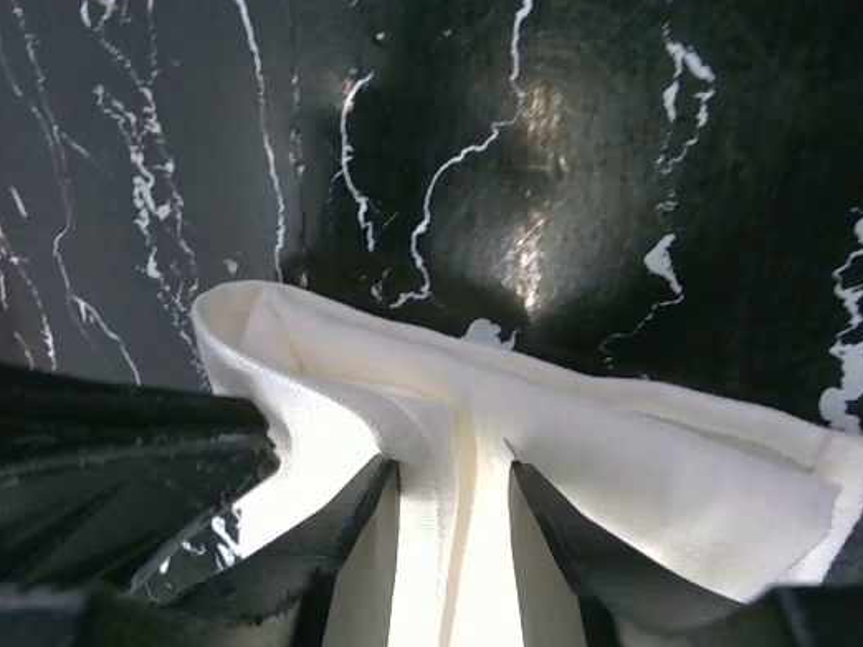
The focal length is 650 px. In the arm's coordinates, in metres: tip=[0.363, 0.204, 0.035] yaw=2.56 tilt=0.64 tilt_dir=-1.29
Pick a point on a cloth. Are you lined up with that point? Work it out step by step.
Cloth: pixel (739, 495)
Spot straight below the gripper: (466, 456)
Gap right in the picture: about 0.060 m
Gap up in the picture: about 0.008 m (measured in the arm's xy plane; from this camera angle, the point appears below the landing spot)
Picture right, in the arm's axes = (cos(yaw), sin(yaw)) = (cos(2.56), sin(2.56)) = (-0.836, 0.549)
Picture up, in the arm's axes = (-sin(yaw), cos(yaw)) = (-0.549, -0.836)
Move = gap right * picture right + gap up * picture up = 0.060 * (-0.836, 0.549) + 0.008 * (-0.549, -0.836) = (-0.055, 0.026) m
Target = tip + move = (0.363, 0.204) + (-0.055, 0.026) = (0.308, 0.230) m
Length of the move = sqrt((-0.055)^2 + 0.026^2) = 0.061 m
Lined up (within 0.02 m)? 0.061 >= 0.02, so no
